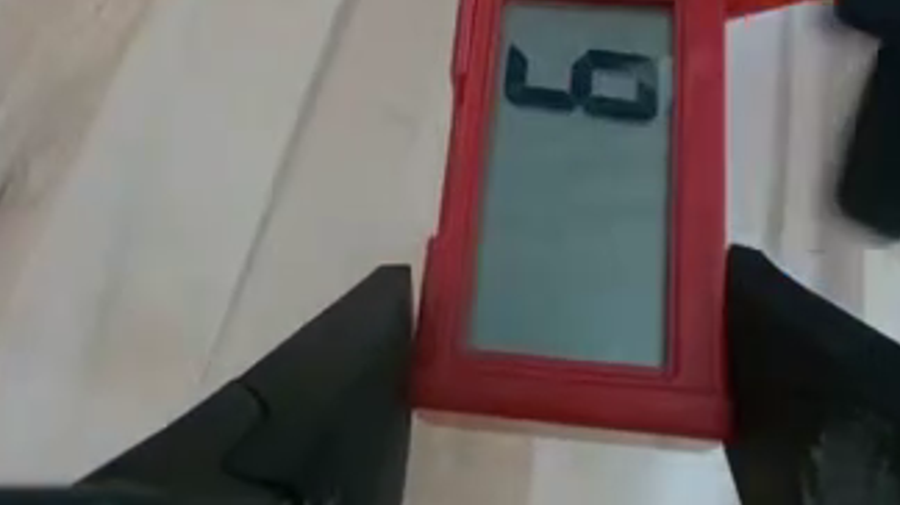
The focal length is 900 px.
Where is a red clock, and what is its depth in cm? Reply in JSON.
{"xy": [568, 184], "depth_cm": 10.9}
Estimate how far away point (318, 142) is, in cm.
23.2
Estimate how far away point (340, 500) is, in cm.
7.1
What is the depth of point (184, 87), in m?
0.218
